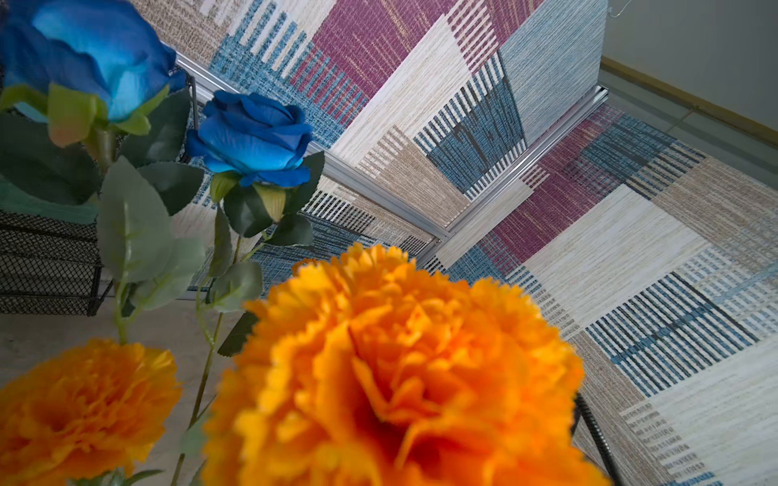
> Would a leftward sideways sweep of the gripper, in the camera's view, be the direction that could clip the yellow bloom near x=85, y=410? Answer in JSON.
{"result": "yes"}
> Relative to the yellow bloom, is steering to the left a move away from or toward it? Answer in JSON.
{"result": "toward"}
